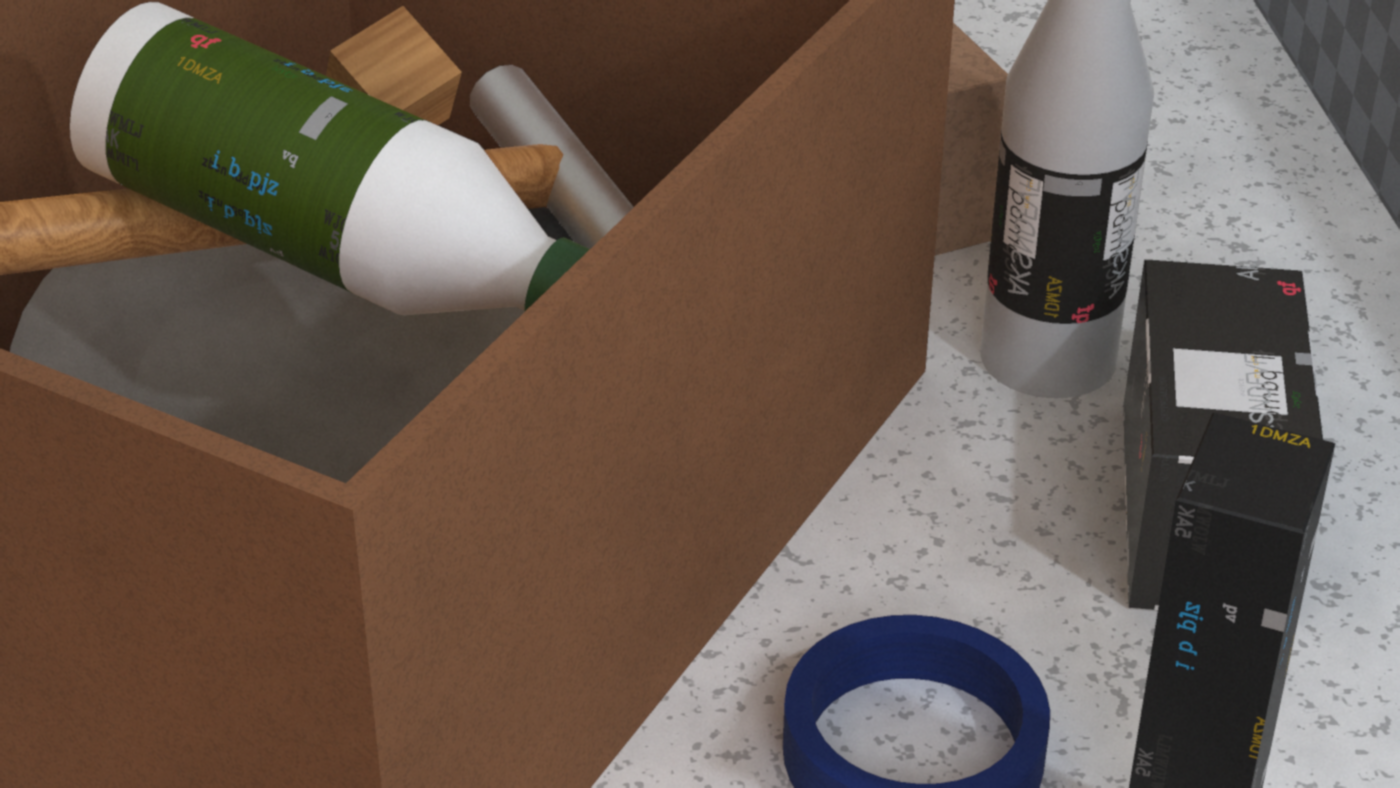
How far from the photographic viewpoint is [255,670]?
754mm

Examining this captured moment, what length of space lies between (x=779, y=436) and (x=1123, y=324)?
9.20 inches

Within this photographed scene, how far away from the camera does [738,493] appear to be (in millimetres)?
942

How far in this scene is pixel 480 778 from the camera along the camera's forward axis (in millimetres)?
816

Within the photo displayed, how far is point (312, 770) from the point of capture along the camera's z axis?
76.8cm

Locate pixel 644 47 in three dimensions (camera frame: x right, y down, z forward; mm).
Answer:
(-24, -147, 1065)

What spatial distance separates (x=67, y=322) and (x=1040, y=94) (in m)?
0.389

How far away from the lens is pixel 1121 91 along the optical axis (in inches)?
39.25

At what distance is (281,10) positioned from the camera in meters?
1.093

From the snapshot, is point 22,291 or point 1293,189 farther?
point 1293,189

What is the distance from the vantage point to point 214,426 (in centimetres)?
92.4

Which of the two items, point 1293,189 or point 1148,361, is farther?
point 1293,189

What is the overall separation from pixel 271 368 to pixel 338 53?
0.398 feet

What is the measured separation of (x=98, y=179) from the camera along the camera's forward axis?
1017 millimetres

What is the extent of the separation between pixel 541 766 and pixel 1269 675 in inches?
9.83

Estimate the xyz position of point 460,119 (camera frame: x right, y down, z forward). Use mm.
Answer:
(-109, -125, 1143)
